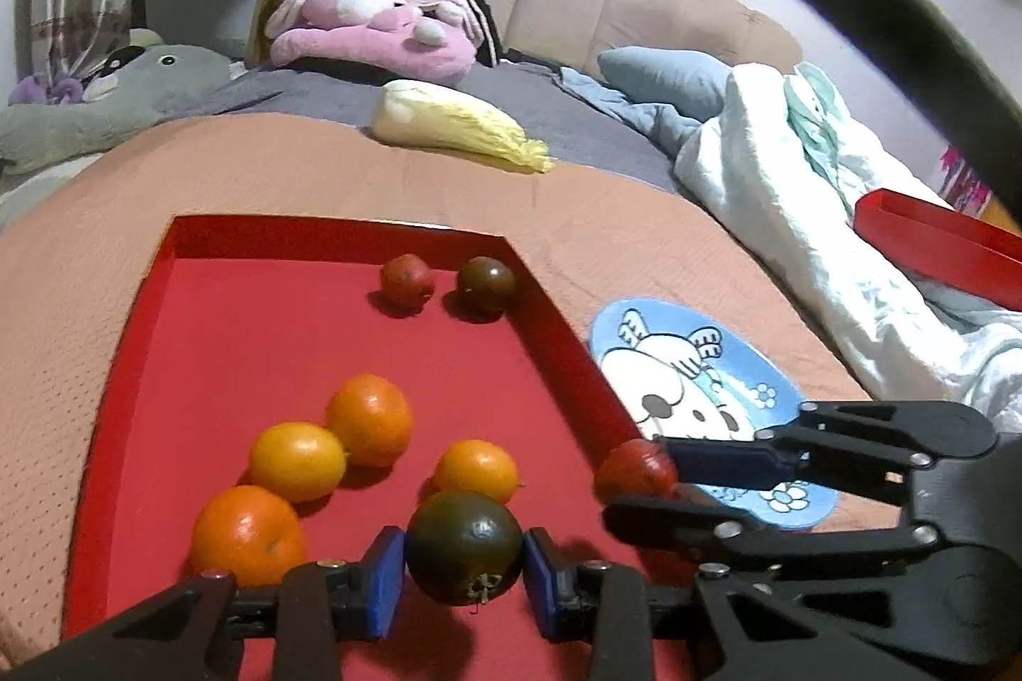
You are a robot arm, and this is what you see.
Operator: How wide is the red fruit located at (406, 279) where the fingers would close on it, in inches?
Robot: 1.3
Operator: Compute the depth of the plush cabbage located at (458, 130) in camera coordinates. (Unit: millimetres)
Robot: 542
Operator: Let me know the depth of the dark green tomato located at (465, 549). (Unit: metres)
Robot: 0.137
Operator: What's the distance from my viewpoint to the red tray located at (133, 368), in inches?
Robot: 8.4
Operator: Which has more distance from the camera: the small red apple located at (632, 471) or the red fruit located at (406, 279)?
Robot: red fruit
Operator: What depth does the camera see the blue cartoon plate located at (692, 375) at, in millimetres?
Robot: 370
